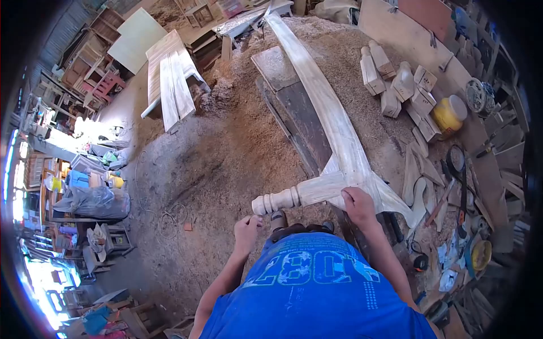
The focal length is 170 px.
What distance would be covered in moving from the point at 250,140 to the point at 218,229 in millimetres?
837

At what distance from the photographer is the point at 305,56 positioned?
2.405 ft

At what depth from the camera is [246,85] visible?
4.959 feet

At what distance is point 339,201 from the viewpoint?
0.522 metres

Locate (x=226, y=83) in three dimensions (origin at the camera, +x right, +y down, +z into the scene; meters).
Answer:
(-0.432, -0.871, 1.506)

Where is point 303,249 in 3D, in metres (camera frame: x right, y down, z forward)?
(0.064, 0.153, 0.315)

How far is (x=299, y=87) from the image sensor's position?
731 mm

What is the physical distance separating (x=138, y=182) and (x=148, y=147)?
1.478 ft

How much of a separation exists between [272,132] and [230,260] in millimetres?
1193

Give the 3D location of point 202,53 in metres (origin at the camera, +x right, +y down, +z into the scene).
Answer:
(-0.907, -1.567, 1.783)

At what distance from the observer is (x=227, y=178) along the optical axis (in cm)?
147.1

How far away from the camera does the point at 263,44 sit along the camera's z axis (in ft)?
4.150

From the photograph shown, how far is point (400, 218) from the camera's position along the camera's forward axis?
0.533 meters

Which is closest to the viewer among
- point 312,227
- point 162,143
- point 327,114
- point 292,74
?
point 327,114

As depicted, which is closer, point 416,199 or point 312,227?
point 416,199

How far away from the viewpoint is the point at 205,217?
1.450 m

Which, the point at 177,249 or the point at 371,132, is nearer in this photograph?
the point at 371,132

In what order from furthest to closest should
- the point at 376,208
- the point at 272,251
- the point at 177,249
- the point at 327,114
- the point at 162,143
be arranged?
the point at 162,143, the point at 177,249, the point at 327,114, the point at 376,208, the point at 272,251

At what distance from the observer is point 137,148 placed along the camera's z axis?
5.901 feet

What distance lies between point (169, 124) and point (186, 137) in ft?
2.863

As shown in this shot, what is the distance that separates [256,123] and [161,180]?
3.900 feet

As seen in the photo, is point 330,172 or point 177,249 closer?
point 330,172

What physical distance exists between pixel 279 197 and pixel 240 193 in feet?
2.941
